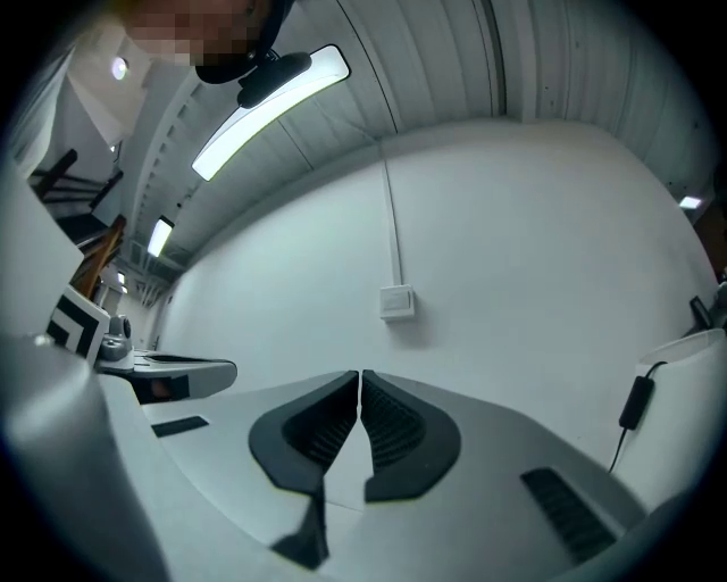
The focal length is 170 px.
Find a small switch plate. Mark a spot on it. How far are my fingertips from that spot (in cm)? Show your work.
Where the fingertips would meet: at (353, 370), depth ≈ 10.7 cm
Small switch plate: at (398, 300), depth ≈ 42.7 cm
Forward = object depth − fingertip depth = 42.7 − 10.7 = 32.0 cm
Right of the fingertips ≈ 9.2 cm
Down from the fingertips ≈ -2.5 cm
Straight-line distance = √(forward² + right² + down²) = √(32.0² + 9.2² + (-2.5)²) = 33.4 cm
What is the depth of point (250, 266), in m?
0.913
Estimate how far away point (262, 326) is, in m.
0.658
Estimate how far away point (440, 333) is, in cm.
39.5
